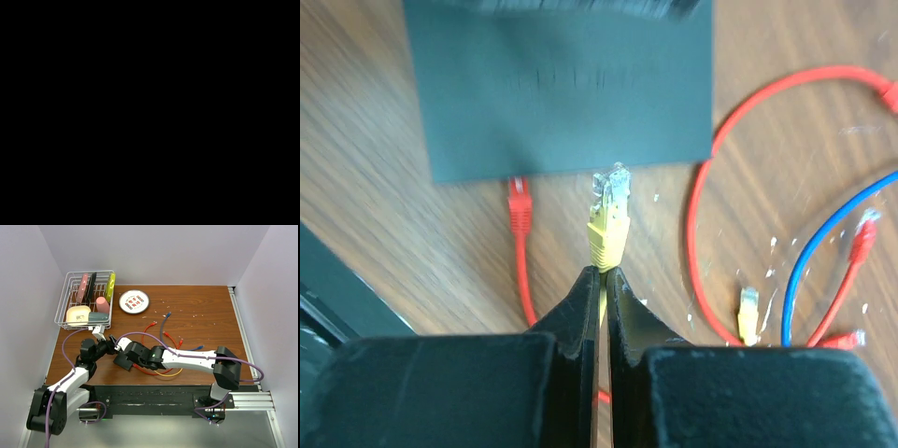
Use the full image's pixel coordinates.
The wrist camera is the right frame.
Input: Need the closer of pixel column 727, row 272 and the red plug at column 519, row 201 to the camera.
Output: The red plug at column 519, row 201
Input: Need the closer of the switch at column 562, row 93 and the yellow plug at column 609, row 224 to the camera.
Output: The yellow plug
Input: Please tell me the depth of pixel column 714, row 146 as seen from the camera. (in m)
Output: 0.242 meters
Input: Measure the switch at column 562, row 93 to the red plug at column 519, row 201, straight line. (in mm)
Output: 62 millimeters
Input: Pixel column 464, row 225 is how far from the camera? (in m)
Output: 0.215 meters
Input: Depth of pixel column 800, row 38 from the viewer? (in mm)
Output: 247 millimeters
